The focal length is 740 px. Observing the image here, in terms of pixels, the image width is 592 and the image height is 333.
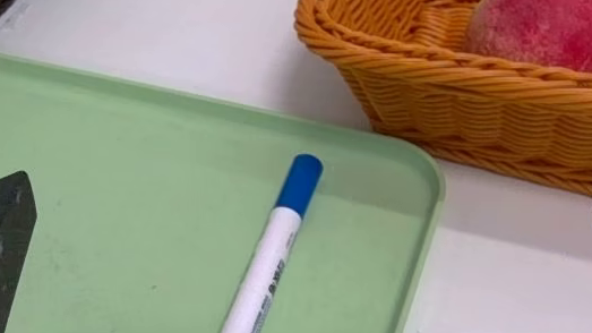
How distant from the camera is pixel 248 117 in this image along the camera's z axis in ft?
1.37

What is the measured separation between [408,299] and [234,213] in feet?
0.33

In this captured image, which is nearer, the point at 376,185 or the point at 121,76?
the point at 376,185

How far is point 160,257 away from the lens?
0.36 meters

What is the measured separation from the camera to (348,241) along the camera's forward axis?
14.53 inches

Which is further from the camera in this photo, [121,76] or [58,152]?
[121,76]

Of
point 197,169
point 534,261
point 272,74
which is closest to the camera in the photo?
point 534,261

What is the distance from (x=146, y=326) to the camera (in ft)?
1.08

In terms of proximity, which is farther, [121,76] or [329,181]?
[121,76]

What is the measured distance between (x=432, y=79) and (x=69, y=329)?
0.644 ft

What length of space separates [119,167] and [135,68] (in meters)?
0.09

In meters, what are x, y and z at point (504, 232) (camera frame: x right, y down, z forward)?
(0.105, 0.034, 0.380)

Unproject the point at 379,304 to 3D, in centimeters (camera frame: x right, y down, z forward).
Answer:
(3.8, 6.4, 34.2)

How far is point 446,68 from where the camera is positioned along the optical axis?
319 millimetres

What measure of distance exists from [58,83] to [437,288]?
0.834 ft

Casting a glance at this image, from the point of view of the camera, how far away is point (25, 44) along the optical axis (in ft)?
1.60

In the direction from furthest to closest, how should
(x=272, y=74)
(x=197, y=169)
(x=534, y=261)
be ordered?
(x=272, y=74) > (x=197, y=169) > (x=534, y=261)

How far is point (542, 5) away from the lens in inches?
14.04

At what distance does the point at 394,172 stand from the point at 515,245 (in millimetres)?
72

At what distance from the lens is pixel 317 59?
0.47 m

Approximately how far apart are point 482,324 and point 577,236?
0.257 ft

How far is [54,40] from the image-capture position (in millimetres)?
491

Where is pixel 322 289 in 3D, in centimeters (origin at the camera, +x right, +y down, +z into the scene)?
(1.2, 5.9, 34.8)
